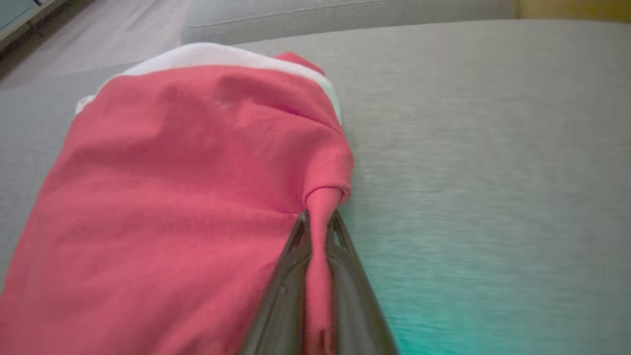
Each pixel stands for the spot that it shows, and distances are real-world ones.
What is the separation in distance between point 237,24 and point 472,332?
47.8 cm

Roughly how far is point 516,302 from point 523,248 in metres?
0.022

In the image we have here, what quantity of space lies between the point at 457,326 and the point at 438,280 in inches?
0.64

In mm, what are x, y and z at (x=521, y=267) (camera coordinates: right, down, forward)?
(79, 27, 91)

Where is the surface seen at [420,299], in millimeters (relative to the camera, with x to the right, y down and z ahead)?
(39, 38, 89)

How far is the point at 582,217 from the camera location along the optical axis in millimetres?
98

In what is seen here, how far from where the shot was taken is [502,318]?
3.31 inches

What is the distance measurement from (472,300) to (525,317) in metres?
0.018

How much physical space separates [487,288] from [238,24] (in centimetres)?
46.8

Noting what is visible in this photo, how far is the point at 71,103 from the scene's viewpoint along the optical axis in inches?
9.59

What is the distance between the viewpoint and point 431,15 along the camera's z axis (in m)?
0.335

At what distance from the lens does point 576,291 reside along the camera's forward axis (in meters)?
0.085

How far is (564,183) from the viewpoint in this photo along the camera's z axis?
0.340ft

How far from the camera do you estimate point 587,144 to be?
0.376 ft

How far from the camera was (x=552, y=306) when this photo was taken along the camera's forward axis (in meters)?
0.084

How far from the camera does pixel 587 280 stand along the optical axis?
8.7 centimetres

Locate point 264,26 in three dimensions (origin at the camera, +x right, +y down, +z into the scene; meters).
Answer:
(-0.080, -0.267, 0.376)
